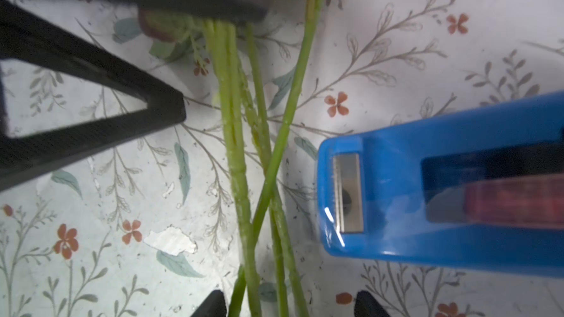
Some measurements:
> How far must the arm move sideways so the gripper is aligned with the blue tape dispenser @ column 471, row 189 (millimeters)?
right 60 mm
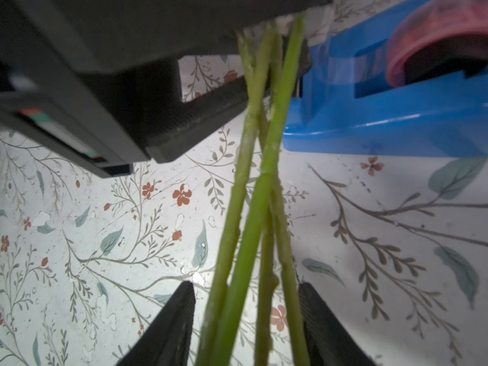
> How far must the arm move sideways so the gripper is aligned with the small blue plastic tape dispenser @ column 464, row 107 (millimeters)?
right 76 mm
